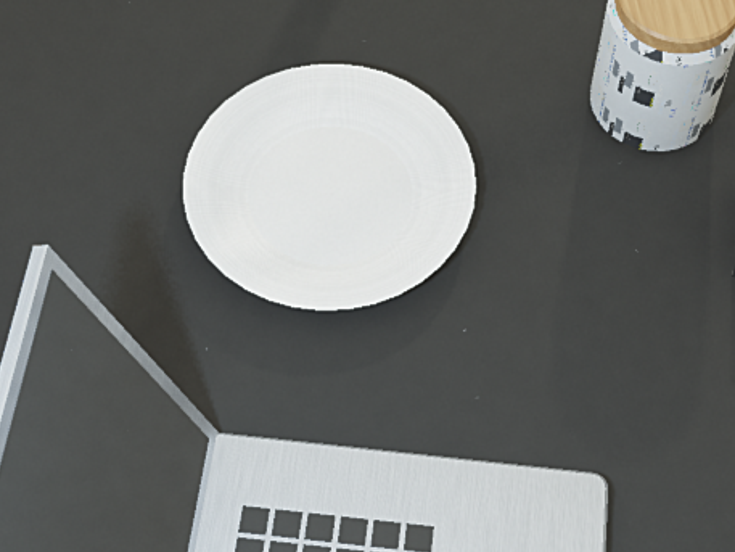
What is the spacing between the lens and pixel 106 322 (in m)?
0.810

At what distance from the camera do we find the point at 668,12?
0.948 m

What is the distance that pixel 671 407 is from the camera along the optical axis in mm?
950

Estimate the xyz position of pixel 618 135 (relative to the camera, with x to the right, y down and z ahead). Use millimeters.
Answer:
(168, -94, 1037)

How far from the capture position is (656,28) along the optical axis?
942mm

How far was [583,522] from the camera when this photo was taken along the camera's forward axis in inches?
35.53

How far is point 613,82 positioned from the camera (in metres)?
1.000

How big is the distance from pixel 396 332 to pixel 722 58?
0.875 ft

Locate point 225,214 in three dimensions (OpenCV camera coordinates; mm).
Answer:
(-91, -39, 1007)

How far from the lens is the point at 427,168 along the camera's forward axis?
3.365 ft

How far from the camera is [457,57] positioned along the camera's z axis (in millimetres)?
1082

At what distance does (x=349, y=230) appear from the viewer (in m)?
1.008

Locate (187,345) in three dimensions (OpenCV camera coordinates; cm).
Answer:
(-11.1, 4.3, 97.3)
